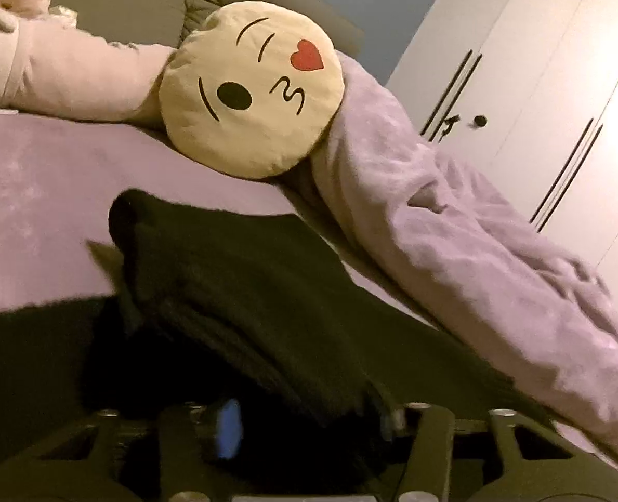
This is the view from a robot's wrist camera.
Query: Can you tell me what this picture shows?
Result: A black piece of fabric lies on a bed with lilac bedding, in front of a round yellow emoji cushion, with the gripper at the bottom edge.
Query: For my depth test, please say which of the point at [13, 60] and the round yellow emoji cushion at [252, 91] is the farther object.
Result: the round yellow emoji cushion
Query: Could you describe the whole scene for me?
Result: The camera looks across a bed covered in soft lilac fabric, with a dark, folded cloth item in the foreground above the gripper. Behind it sit a round yellow cushion with a winking, kissing face and something soft and pale pink, while a bunched-up lilac blanket runs down the right. White cupboard doors with long dark handles stand in the background.
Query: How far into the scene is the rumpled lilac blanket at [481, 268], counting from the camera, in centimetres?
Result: 41.5 cm
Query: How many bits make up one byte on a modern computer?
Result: Eight bits
